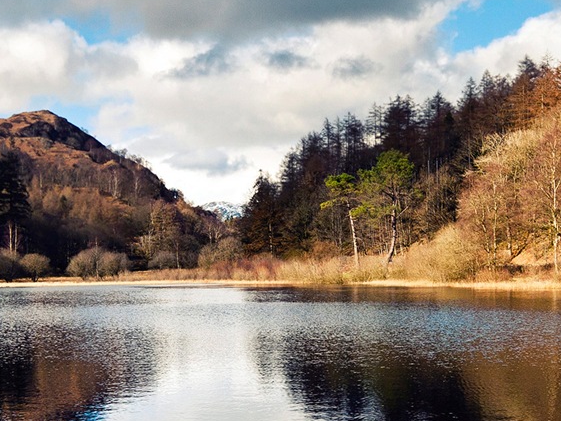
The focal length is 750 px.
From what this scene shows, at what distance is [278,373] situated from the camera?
1967cm

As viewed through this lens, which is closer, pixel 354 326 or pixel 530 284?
pixel 354 326

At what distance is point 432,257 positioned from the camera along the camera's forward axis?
64.1 meters

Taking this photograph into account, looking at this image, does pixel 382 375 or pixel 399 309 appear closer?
pixel 382 375

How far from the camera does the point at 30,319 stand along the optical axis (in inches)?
1447

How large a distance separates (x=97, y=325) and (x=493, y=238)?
139 ft

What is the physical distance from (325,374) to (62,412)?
7.15 metres

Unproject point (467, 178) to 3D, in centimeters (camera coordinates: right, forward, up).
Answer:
(1939, 7989, 325)

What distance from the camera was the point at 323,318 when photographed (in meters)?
34.9

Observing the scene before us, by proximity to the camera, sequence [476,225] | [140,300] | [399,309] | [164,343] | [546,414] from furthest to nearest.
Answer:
[476,225], [140,300], [399,309], [164,343], [546,414]

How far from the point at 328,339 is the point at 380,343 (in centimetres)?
224

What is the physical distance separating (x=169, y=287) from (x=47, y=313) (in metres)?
34.4

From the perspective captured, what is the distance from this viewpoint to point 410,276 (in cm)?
6700

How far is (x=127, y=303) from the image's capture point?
48937 mm

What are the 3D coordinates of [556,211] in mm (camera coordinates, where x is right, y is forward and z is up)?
(22371, 62658, -156)

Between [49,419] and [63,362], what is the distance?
26.0ft

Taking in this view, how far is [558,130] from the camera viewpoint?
2726 inches

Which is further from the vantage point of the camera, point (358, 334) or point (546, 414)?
point (358, 334)

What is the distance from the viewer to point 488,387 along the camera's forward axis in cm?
1703

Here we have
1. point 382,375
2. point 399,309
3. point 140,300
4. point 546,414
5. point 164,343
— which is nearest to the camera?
point 546,414

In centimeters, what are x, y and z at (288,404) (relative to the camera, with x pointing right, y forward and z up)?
(16, 1574, -409)

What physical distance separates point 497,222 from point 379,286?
39.9 ft

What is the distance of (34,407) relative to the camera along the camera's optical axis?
15439 millimetres
